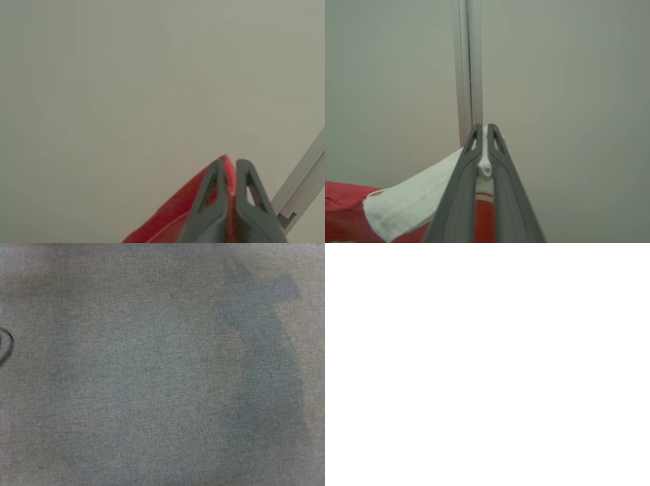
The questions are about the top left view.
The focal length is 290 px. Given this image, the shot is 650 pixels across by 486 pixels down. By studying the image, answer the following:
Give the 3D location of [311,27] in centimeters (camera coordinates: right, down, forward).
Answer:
(20.6, -13.5, 38.7)

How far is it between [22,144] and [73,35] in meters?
0.16

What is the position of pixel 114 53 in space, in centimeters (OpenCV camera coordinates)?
(-5.7, -8.5, 40.5)

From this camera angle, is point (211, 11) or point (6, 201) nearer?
point (211, 11)

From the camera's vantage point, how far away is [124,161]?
432mm

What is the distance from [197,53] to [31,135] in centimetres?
24.2

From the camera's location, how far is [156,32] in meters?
0.40

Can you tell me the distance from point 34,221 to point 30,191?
48mm

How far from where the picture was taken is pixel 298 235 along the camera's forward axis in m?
0.45

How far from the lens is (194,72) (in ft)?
1.33

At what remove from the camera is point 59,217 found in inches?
17.91

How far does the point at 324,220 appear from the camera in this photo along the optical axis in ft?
1.46

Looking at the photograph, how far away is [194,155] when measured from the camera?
1.402 feet

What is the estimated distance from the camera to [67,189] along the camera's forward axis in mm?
445

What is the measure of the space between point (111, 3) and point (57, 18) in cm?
6.5

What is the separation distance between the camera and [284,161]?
1.389 ft

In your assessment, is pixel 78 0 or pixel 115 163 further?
pixel 115 163

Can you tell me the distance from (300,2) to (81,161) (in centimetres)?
37.2

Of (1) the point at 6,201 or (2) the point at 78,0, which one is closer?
(2) the point at 78,0

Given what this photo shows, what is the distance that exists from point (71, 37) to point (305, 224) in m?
0.45

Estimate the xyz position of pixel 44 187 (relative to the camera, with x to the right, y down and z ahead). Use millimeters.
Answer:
(-158, 92, 446)
